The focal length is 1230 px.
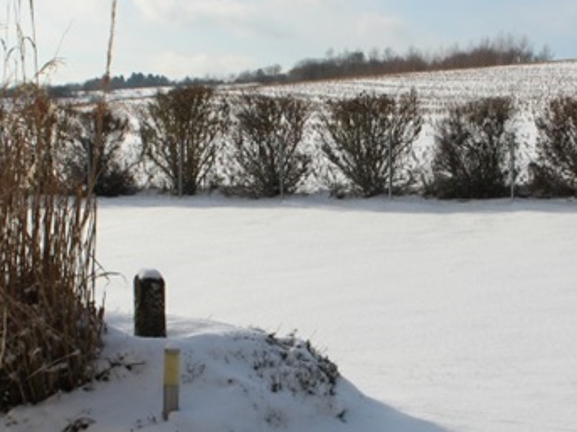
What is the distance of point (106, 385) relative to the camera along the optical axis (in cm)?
501

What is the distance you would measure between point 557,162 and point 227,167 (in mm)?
4152

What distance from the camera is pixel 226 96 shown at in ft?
51.1

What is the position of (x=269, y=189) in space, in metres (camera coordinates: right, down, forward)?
(-0.22, -0.33, 15.19)

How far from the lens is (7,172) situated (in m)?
4.91

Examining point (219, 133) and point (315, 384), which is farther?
point (219, 133)

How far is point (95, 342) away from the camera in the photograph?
511 centimetres

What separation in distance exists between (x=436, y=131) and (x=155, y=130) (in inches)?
142

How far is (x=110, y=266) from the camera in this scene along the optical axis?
1095 cm

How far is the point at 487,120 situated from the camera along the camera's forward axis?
13.9 metres

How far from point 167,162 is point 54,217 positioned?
35.0 feet

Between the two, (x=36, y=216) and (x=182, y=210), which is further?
(x=182, y=210)

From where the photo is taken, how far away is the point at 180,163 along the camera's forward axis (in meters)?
15.5

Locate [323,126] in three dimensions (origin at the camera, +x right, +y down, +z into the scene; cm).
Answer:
(44, -110, 1518)

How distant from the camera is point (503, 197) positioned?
45.7ft

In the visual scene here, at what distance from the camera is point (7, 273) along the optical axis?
492cm

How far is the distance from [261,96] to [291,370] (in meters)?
10.3

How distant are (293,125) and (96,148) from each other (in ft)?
32.9

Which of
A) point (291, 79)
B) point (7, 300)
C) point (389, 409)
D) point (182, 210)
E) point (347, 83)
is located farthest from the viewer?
point (291, 79)

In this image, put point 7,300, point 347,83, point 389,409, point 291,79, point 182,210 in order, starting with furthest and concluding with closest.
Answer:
point 291,79 > point 347,83 > point 182,210 > point 389,409 > point 7,300

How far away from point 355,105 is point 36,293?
10.1m

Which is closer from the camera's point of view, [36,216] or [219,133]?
[36,216]

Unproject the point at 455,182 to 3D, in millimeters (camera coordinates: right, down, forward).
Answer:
(1915, -387, 14084)
